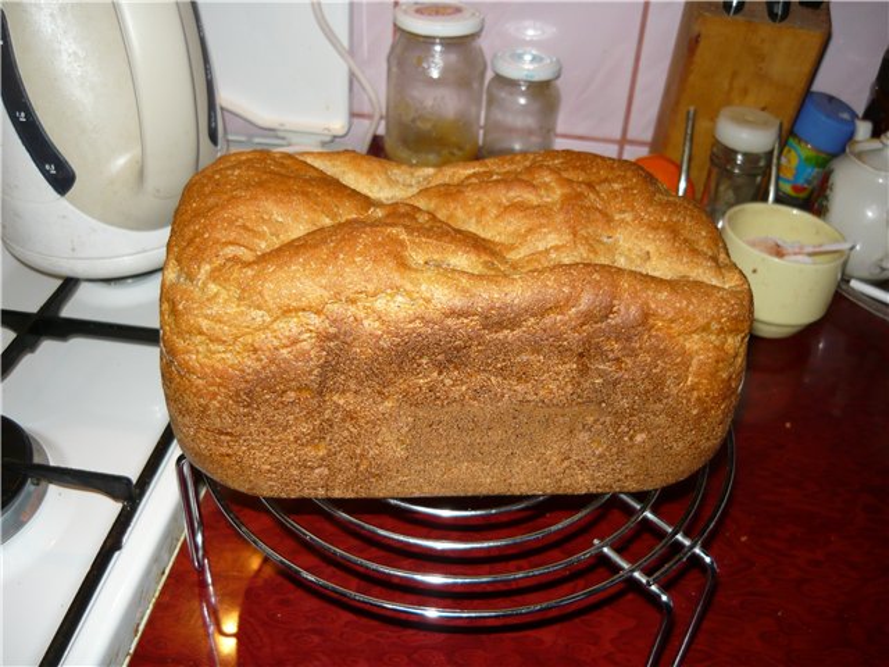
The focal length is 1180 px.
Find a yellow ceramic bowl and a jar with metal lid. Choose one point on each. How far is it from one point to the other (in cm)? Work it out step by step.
Yellow ceramic bowl: pixel (779, 275), depth ≈ 59.5 cm
Jar with metal lid: pixel (738, 159), depth ≈ 64.2 cm
Gap in the image plane ≈ 6.6 cm
Depth gap = 64.2 - 59.5 = 4.7 cm
Total distance = sqrt(gap in the image plane^2 + depth gap^2) = sqrt(6.6^2 + 4.7^2) = 8.1 cm
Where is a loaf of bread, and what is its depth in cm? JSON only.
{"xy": [445, 327], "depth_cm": 45.4}
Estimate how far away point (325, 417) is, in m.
0.47
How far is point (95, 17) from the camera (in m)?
0.53
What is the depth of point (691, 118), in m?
0.64
